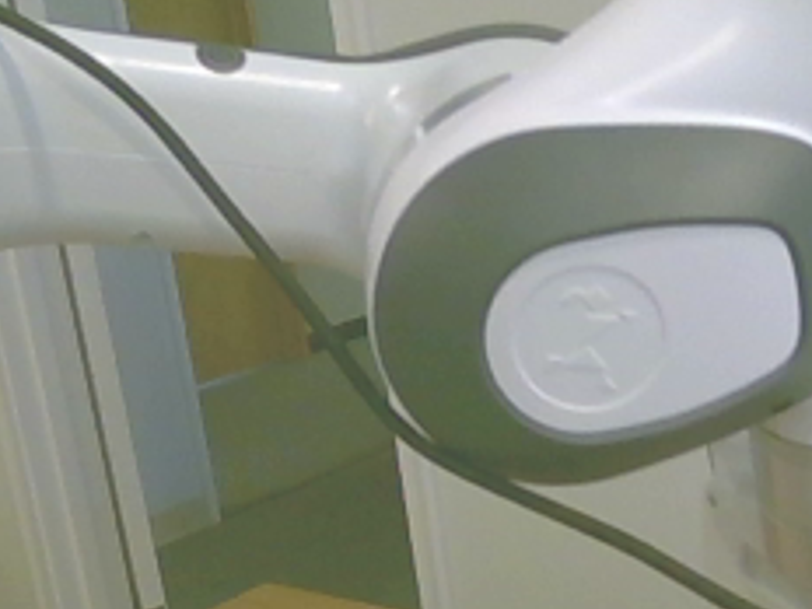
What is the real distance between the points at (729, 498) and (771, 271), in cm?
15.7
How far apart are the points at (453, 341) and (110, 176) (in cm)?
14.5
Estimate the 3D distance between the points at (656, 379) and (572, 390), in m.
0.018
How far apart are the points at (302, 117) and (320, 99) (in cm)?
0.7
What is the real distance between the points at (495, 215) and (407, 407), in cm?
5.3
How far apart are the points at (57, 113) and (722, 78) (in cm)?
18.7
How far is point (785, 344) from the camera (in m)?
0.301
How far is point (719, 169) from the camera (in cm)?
28.7
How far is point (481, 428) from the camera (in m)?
0.309
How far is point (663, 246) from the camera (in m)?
0.288
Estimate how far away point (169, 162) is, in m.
0.392
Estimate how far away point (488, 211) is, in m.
0.288
